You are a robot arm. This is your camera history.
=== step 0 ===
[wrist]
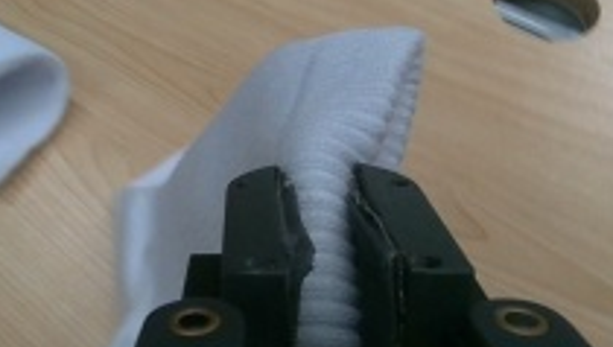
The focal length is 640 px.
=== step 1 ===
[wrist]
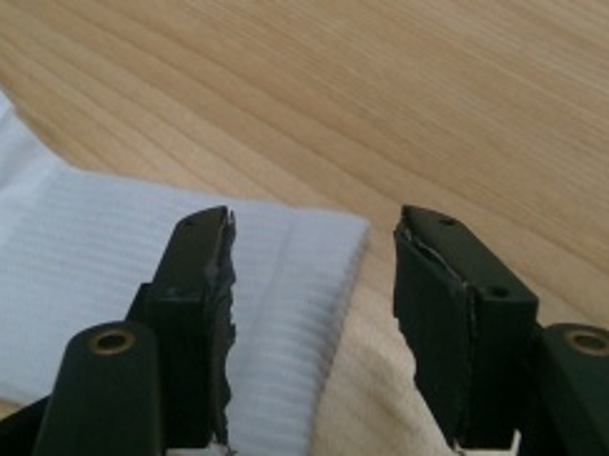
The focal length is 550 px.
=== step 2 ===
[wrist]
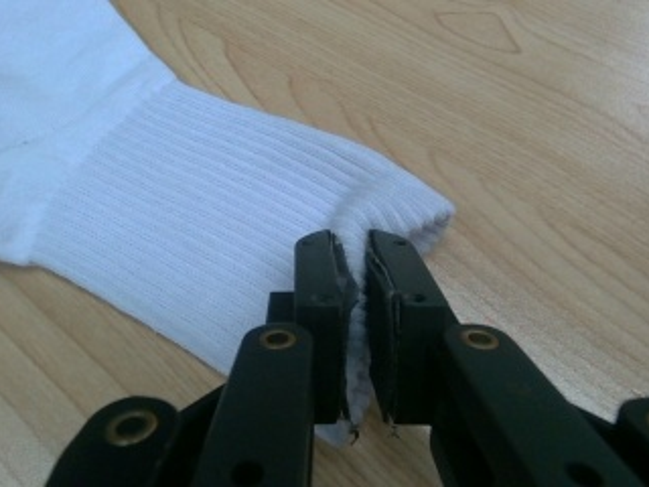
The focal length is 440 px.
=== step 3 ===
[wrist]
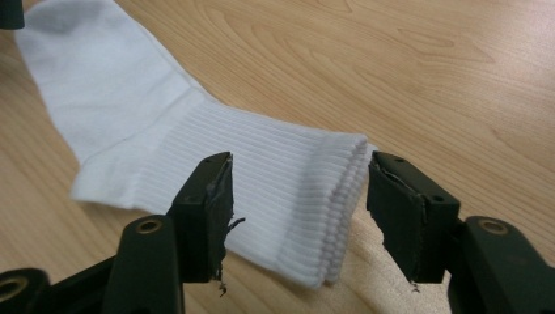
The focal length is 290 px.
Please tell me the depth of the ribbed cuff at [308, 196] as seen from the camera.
The camera is 0.13 m from the ribbed cuff at [308, 196].
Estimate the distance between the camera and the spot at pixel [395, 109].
0.16 m, roughly.
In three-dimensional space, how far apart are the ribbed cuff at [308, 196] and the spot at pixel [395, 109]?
Around 0.08 m, point to point.
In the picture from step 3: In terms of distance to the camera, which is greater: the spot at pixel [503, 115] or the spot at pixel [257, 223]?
the spot at pixel [503, 115]
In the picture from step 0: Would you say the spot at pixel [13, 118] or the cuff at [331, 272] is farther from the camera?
The spot at pixel [13, 118] is farther.
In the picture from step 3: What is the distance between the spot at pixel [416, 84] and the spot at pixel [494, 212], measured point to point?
About 0.08 m apart.
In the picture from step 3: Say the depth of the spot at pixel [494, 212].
Roughly 0.13 m from the viewpoint.
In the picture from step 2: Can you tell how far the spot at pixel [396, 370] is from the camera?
0.07 m from the camera.
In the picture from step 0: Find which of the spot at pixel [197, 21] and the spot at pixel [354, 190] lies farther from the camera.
The spot at pixel [197, 21], by depth.
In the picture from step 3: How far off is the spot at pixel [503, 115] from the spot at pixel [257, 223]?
Around 0.14 m.
